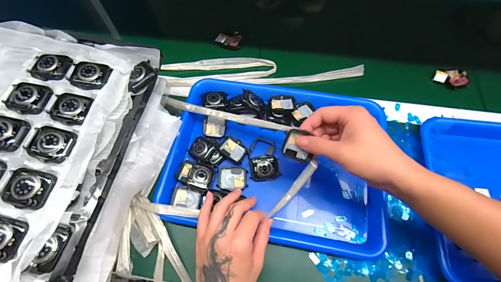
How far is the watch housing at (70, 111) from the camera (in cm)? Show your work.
Endpoints: (54, 102), (87, 114)
Actual size ≈ 4.1 cm
Apparent size = √((87 - 54)² + (114 - 102)²) = 35 px
Focal length ≈ 250 px
Distance = focal length · actual size / apparent size = 250 · 4.1 / 35 = 29.3 cm
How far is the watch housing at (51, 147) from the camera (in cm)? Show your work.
Endpoints: (34, 135), (71, 152)
Actual size ≈ 4.5 cm
Apparent size = √((71 - 34)² + (152 - 135)²) = 41 px
Distance = focal length · actual size / apparent size = 250 · 4.5 / 41 = 27.4 cm
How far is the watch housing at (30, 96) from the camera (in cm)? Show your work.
Endpoints: (2, 100), (44, 108)
Actual size ≈ 4.9 cm
Apparent size = √((44 - 2)² + (108 - 100)²) = 43 px
Distance = focal length · actual size / apparent size = 250 · 4.9 / 43 = 28.5 cm
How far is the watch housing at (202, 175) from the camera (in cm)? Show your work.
Endpoints: (204, 164), (196, 188)
Actual size ≈ 4.0 cm
Apparent size = √((204 - 196)² + (188 - 164)²) = 25 px
Distance = focal length · actual size / apparent size = 250 · 4.0 / 25 = 40.0 cm
